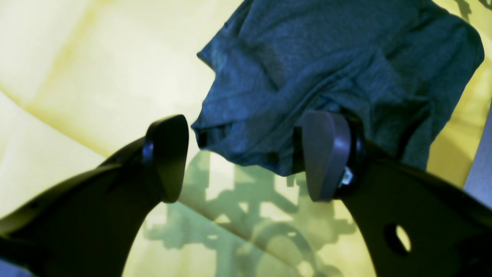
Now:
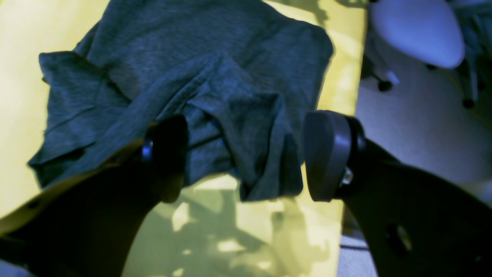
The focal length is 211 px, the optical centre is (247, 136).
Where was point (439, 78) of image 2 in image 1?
out of view
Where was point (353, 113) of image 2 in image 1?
[483, 124]
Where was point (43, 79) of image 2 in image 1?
[197, 55]
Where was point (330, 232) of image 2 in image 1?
hidden
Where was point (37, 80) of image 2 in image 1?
[192, 56]
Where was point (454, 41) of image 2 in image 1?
out of view
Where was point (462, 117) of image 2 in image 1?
out of view
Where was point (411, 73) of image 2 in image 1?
out of view
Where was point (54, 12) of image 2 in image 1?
out of view
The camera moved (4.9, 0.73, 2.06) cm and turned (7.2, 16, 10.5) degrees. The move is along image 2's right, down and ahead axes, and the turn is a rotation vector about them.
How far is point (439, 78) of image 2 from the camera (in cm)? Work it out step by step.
Same point in image 1: out of view, so can't triangulate
Depth ≈ 171.9 cm
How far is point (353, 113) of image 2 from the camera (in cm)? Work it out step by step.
Same point in image 1: (483, 124)
Lens distortion: too large to triangulate
Depth ≈ 25.1 cm
